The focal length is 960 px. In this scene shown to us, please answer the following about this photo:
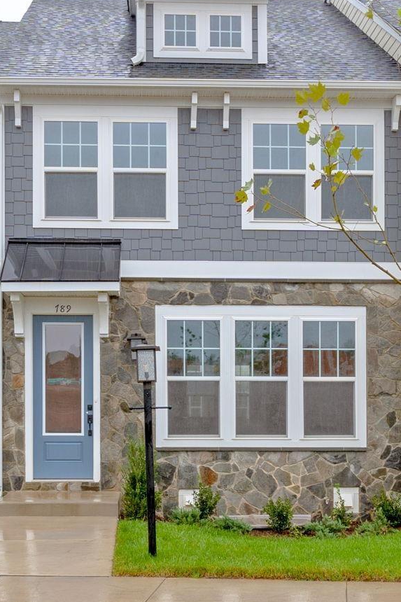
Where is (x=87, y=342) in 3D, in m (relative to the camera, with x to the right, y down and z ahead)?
(-1.53, 0.56, 12.92)

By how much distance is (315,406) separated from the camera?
42.7 ft

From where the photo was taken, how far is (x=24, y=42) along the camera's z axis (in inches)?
559

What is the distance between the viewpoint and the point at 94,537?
1065cm

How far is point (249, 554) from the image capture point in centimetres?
972

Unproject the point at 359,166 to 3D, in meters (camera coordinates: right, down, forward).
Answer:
(2.19, -1.85, 13.16)

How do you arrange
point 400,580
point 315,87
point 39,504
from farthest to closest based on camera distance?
1. point 39,504
2. point 400,580
3. point 315,87

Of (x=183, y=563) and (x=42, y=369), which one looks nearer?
(x=183, y=563)

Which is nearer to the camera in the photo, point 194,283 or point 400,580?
point 400,580

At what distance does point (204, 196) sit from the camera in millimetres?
13014

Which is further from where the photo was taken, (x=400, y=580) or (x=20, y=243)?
(x=20, y=243)

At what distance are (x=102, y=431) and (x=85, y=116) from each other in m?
4.25

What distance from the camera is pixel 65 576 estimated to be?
8.97 metres

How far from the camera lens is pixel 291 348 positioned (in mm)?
12987

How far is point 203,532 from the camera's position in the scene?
1111cm

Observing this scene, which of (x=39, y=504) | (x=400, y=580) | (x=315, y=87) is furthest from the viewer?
(x=39, y=504)

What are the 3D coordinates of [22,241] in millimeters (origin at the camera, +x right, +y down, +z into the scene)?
(-2372, -797, 12674)

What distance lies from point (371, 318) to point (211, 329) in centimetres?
217

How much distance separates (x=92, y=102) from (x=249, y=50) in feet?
8.11

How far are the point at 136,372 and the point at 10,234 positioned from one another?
8.17 feet

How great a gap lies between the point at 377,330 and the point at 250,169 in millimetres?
2788

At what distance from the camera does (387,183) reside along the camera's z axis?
13.1 metres

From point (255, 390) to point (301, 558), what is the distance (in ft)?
12.3
